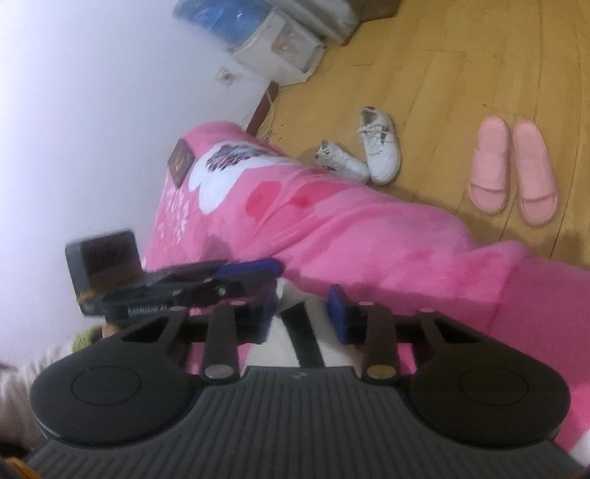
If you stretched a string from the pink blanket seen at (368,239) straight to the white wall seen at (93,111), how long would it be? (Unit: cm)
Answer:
140.3
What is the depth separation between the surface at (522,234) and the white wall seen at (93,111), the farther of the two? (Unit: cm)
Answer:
48.7
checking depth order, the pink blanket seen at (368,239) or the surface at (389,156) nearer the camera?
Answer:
pink blanket seen at (368,239)
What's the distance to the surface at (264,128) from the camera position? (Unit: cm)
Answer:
146.5
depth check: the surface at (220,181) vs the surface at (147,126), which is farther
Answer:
surface at (147,126)
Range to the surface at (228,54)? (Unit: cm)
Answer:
120.0
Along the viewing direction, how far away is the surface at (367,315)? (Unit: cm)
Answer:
8.9
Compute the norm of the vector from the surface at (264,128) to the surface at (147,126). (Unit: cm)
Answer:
64.0
